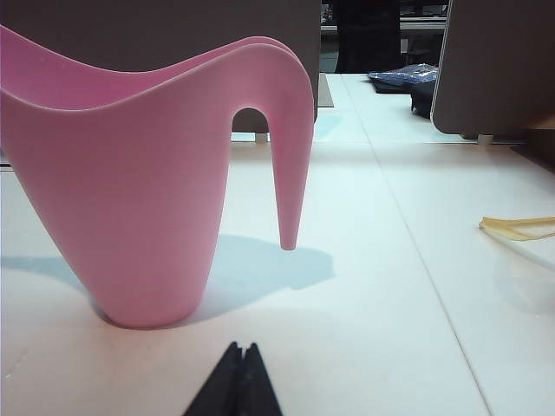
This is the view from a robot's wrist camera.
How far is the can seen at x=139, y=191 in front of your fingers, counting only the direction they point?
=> Roughly 5.5 inches.
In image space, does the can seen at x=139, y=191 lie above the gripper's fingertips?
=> Yes.
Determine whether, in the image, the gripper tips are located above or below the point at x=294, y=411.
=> In the image, the gripper tips are above the point at x=294, y=411.
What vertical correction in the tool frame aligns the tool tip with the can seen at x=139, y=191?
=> It's 1.2 inches down.
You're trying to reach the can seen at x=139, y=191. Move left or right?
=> Should be left.
